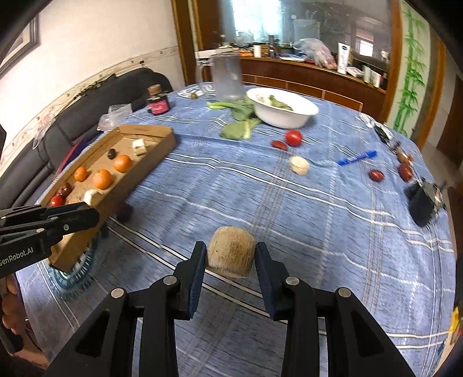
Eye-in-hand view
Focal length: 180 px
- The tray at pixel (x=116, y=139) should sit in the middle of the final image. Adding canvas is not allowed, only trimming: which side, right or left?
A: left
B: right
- B
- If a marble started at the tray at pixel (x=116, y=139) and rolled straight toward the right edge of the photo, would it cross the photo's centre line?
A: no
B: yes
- B
